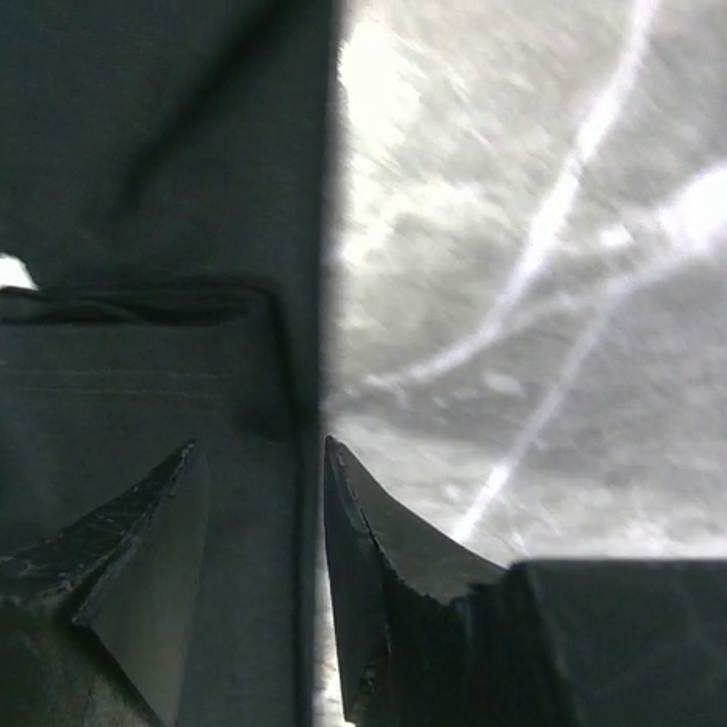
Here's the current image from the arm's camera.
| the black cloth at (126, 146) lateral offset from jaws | left: 3.1 cm |
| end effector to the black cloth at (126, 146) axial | 4.8 cm |
